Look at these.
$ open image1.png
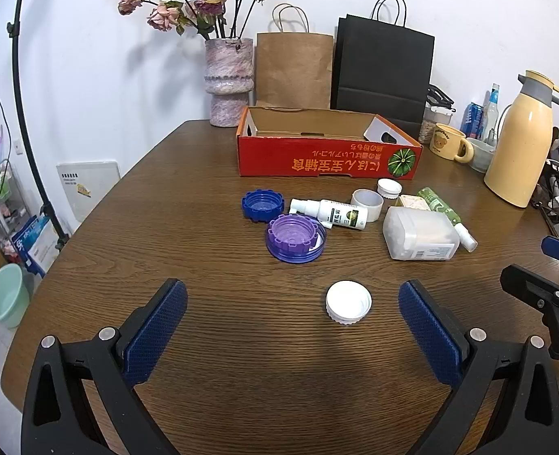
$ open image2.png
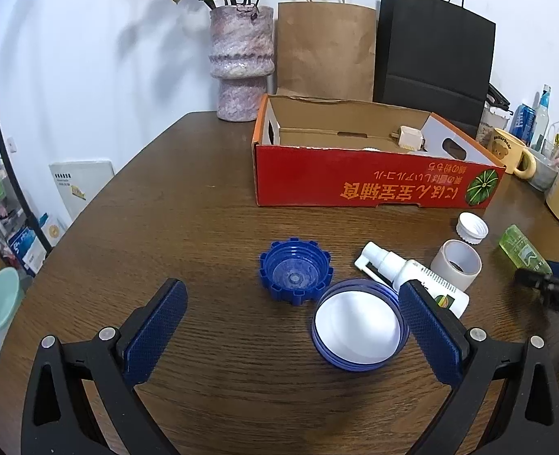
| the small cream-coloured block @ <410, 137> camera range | 38 centimetres |
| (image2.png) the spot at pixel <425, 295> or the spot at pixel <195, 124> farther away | The spot at pixel <195, 124> |
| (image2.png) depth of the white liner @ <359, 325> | 16 centimetres |
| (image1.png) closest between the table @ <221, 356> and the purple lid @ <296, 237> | The table |
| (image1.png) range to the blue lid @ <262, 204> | 32 centimetres |
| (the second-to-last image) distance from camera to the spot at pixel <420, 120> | 56 centimetres |
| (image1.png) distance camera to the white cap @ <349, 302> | 20 centimetres |
